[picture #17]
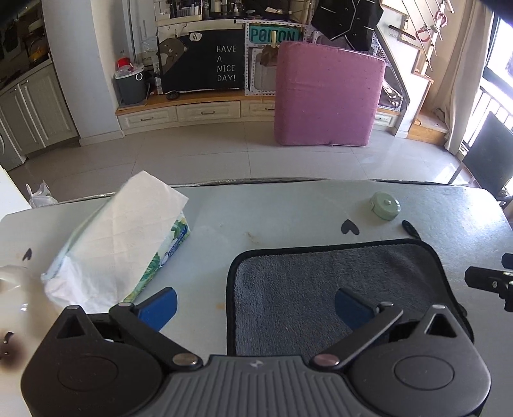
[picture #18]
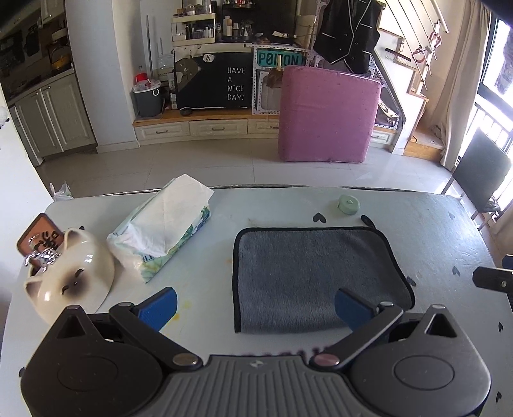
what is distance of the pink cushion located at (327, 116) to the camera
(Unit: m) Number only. 1.517
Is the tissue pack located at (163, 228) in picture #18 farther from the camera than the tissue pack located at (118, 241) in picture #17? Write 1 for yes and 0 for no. 1
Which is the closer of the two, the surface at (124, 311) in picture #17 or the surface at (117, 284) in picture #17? surface at (124, 311) in picture #17
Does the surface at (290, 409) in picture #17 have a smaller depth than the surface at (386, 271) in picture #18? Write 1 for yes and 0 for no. 1
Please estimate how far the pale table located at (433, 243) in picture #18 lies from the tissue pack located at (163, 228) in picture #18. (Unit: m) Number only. 0.559
